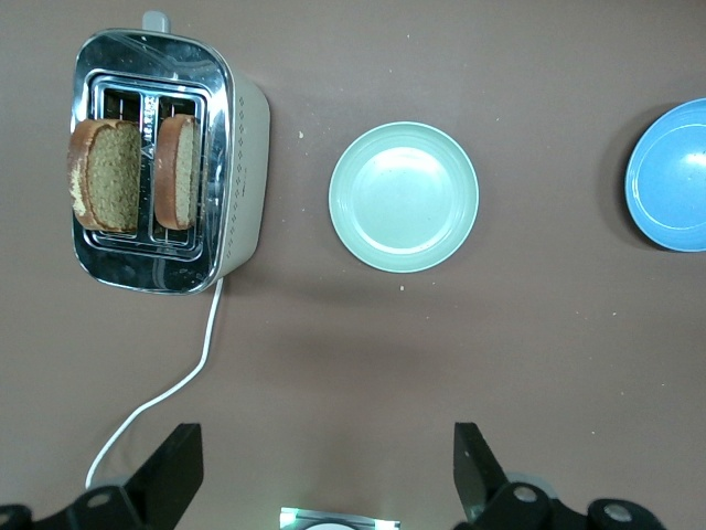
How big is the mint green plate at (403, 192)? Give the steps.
Real size ≈ 19.7 cm
Opposite edges: (403, 123), (403, 272)
Size in the image = 272 − 123 = 149 px
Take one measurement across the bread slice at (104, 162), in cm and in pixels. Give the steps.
Real size ≈ 10.0 cm
Opposite edges: (104, 119), (104, 230)
Size in the image = 230 − 119 = 111 px
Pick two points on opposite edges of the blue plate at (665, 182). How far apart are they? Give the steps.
Real size ≈ 17.5 cm
Opposite edges: (665, 114), (665, 246)
Size in the image = 246 − 114 = 132 px
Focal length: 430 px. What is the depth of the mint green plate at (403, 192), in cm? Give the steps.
Distance = focal length × real size ÷ size in the image = 430 × 19.7 ÷ 149 = 56.9 cm
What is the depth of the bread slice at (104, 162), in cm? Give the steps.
Distance = focal length × real size ÷ size in the image = 430 × 10.0 ÷ 111 = 38.7 cm
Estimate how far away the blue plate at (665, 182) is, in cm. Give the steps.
Distance = focal length × real size ÷ size in the image = 430 × 17.5 ÷ 132 = 57.0 cm
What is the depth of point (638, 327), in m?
0.62
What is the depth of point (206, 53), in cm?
38.8
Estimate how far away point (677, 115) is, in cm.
55.0
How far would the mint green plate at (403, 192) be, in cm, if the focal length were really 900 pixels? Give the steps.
Distance = focal length × real size ÷ size in the image = 900 × 19.7 ÷ 149 = 119.0 cm
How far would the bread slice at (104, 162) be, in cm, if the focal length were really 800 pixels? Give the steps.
Distance = focal length × real size ÷ size in the image = 800 × 10.0 ÷ 111 = 72.1 cm
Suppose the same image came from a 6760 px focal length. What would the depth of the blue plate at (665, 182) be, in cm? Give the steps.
Distance = focal length × real size ÷ size in the image = 6760 × 17.5 ÷ 132 = 896.2 cm
